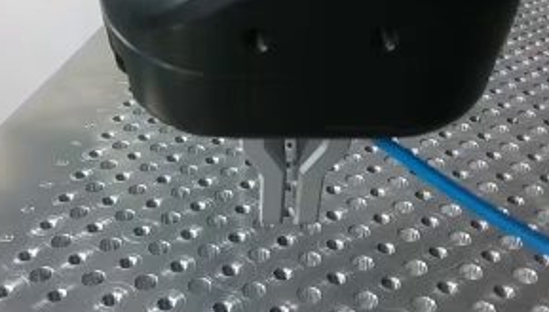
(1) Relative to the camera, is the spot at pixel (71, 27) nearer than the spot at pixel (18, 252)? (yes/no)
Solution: No.
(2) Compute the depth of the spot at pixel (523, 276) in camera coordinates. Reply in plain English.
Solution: Looks like 22.0 centimetres.
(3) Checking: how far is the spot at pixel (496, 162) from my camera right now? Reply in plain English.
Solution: About 29.3 centimetres from the camera.
